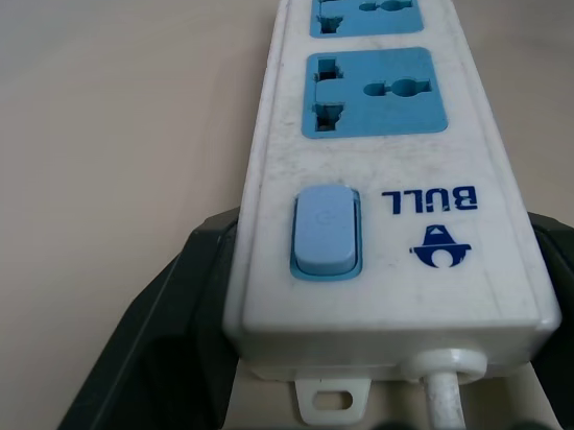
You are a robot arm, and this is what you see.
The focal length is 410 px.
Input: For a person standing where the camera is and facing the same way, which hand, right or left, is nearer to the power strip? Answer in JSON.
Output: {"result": "right"}
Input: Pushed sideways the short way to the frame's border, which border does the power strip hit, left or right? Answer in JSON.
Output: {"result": "right"}
